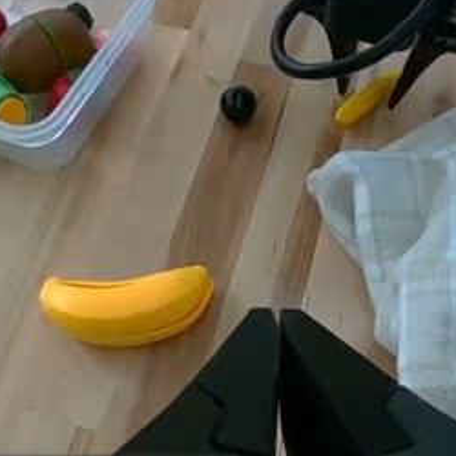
### Give me the range from the camera to the small round black berry at (238, 101). (in centimetres)
39.7 cm.

### Could you tell me how far apart the banana at (132, 312) and the small round black berry at (238, 101) really are? (in centimetres)
16.5 cm.

### How far into the scene is the banana at (132, 312), counting from the camera? (in centimetres)
31.5 cm.

### For a 2 cm opening, is the banana at (132, 312) narrow enough?
No.

